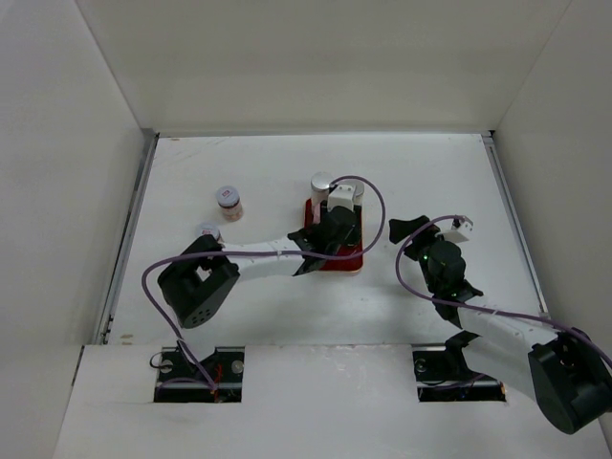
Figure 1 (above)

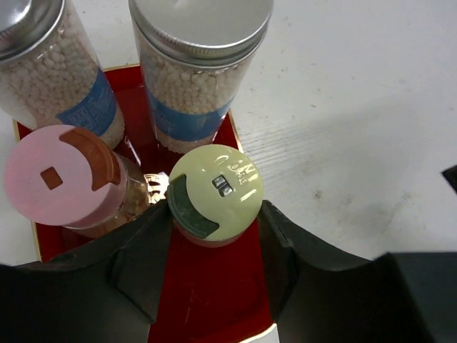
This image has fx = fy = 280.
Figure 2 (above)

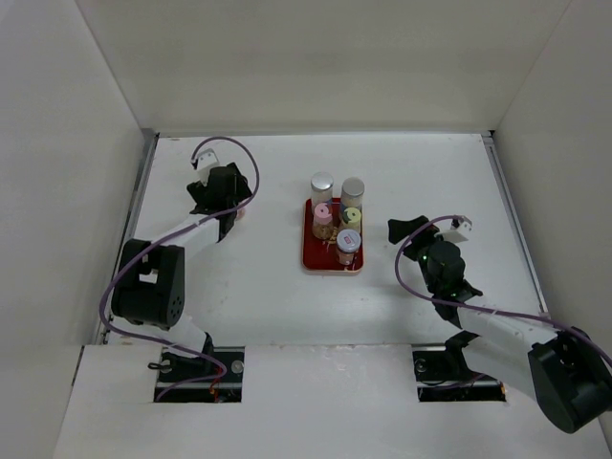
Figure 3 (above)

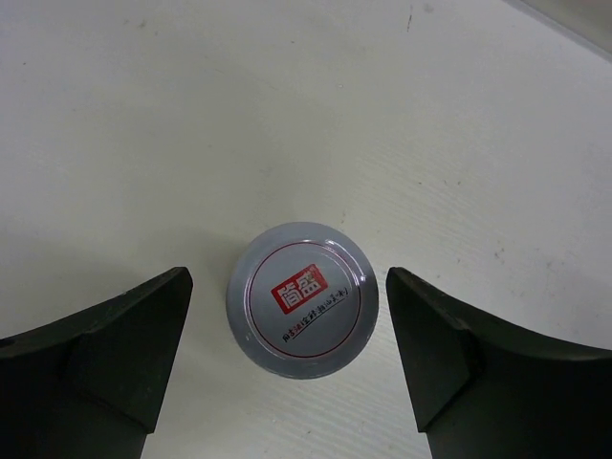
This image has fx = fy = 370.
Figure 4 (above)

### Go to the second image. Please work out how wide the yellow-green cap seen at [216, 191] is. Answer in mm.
approx. 46 millimeters

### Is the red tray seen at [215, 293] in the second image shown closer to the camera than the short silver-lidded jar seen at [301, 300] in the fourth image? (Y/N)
N

